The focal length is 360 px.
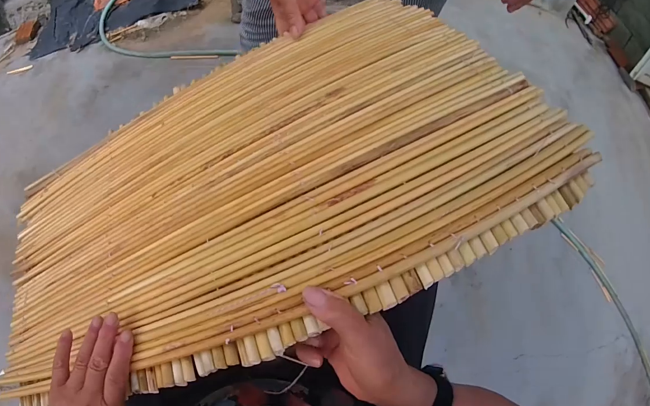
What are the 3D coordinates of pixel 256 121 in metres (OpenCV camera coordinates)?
(-0.073, -0.090, 0.384)

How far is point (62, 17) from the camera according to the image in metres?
1.170

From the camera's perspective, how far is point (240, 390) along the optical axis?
1.186 feet

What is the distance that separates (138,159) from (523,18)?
6.863 ft

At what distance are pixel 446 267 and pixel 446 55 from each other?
0.239 metres

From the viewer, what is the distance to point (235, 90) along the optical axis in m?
0.430

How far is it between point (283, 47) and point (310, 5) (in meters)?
0.099

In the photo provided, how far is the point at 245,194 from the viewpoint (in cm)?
33.1

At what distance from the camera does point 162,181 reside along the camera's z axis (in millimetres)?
376

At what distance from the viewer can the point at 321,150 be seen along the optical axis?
33.5 centimetres

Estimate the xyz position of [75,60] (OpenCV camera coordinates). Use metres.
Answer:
(-0.971, -0.622, 1.119)

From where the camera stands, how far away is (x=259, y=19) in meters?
0.674

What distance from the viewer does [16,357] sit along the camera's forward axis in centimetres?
29.2

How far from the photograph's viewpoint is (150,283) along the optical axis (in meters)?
0.303

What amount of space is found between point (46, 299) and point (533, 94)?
0.595 meters

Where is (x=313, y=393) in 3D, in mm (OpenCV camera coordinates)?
(-4, 232, 396)

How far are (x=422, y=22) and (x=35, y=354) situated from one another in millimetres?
631
